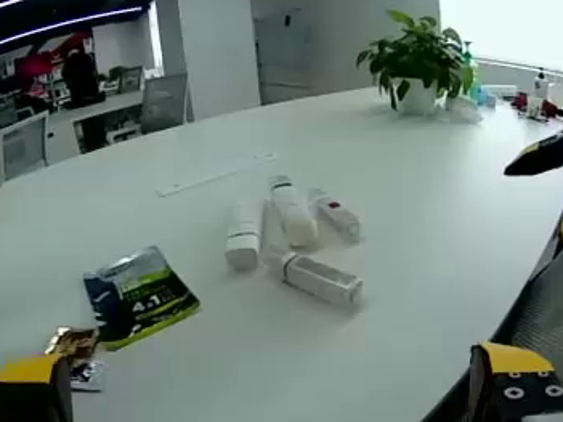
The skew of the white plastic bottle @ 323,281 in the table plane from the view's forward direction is 43°.
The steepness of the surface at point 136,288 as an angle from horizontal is 1°.
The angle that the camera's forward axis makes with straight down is 62°.
